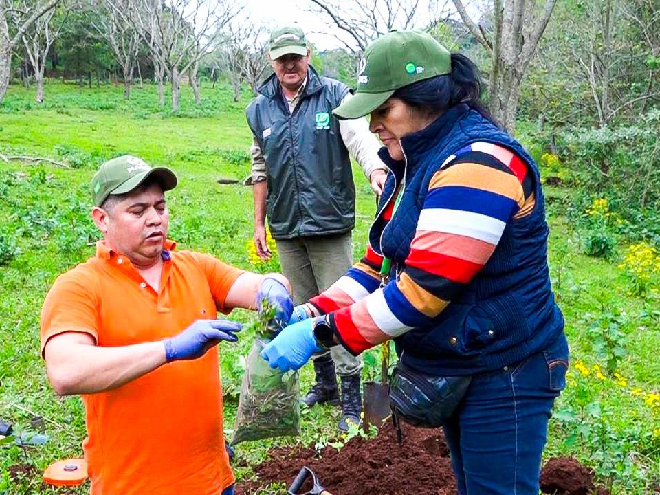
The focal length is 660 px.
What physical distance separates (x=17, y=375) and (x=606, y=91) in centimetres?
1525

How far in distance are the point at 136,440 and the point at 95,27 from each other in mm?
47484

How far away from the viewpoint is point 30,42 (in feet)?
124

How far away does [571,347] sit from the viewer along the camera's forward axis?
19.4ft

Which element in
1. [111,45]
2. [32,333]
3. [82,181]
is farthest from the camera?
[111,45]

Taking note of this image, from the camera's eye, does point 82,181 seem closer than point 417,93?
No

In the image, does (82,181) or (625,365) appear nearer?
(625,365)

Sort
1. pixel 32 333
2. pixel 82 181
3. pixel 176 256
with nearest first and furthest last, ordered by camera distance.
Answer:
pixel 176 256, pixel 32 333, pixel 82 181

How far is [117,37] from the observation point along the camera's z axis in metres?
44.5

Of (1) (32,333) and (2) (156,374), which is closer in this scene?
(2) (156,374)

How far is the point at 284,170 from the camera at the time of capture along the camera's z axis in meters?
3.97

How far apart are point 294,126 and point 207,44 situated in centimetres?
4283

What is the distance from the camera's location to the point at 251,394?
8.88 ft

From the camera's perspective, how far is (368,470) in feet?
11.3

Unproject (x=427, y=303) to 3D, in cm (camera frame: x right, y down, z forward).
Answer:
(27, 16, 183)

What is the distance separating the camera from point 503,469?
2.03 metres

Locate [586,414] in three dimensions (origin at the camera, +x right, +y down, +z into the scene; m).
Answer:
(1.57, 1.02, 4.09)

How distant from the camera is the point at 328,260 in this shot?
4.07 meters

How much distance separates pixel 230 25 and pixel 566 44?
34.0 meters

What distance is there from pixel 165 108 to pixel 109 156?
20.1 metres

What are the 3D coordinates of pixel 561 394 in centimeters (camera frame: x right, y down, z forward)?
(165, 105, 476)

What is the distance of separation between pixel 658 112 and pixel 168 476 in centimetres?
1280

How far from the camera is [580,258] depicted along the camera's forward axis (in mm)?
9795
